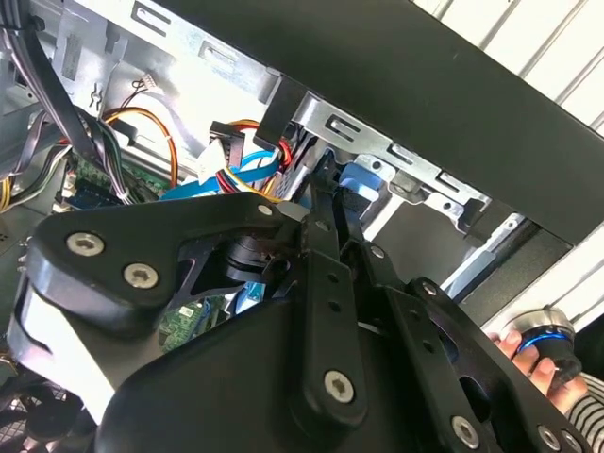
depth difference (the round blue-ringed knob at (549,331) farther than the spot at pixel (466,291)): 0.221 m
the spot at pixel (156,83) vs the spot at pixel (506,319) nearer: The spot at pixel (156,83)
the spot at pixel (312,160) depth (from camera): 0.161 m
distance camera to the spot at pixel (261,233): 0.110 m
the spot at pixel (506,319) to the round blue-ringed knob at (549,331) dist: 0.041 m
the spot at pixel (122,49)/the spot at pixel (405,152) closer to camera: The spot at pixel (405,152)
